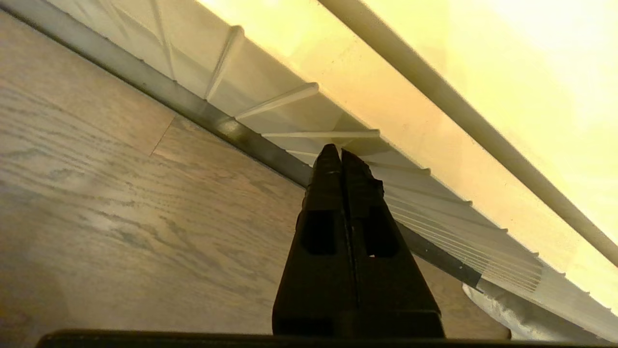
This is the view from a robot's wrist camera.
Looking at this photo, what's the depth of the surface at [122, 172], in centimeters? 43.8 centimeters.
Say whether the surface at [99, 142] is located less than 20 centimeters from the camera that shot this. No.
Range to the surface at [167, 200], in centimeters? 46.4 centimeters.
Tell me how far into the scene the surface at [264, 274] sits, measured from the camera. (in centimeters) 53.2 centimeters.
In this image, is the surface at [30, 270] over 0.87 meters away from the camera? No.
